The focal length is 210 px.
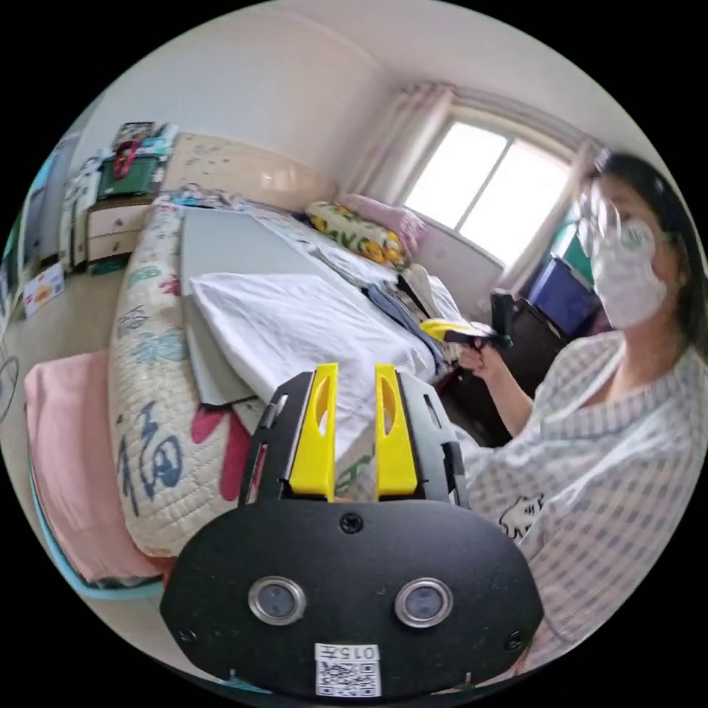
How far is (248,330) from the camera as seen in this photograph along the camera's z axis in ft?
0.97

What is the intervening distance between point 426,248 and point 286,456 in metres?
2.46

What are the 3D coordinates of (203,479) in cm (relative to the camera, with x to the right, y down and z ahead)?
(-15.3, 11.8, 15.2)

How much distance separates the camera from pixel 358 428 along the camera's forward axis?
0.29 m

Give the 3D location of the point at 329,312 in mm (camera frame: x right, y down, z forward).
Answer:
(-58, -108, 447)

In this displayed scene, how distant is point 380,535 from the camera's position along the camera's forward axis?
0.138ft

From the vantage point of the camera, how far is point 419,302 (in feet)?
2.46

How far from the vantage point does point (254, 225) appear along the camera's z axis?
105.7 cm

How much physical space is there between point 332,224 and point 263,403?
2.05 meters

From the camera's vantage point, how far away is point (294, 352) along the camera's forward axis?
30.6 cm

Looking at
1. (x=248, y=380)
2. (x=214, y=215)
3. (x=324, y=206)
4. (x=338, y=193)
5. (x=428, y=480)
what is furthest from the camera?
(x=338, y=193)

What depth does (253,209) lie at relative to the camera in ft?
5.02

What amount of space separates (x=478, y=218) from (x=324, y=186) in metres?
2.09

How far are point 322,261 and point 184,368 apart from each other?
0.90 metres

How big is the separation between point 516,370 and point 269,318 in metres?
1.51

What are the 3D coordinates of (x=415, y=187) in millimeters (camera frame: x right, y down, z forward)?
(781, -2261, 2067)

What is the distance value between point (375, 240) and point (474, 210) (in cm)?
137.7

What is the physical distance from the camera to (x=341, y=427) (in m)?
0.27

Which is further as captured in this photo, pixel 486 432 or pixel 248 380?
pixel 486 432

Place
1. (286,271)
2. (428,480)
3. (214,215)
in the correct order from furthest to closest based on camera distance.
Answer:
(214,215)
(286,271)
(428,480)

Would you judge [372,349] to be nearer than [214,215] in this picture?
Yes

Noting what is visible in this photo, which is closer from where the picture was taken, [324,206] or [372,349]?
[372,349]

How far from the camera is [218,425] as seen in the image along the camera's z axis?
7.72 inches
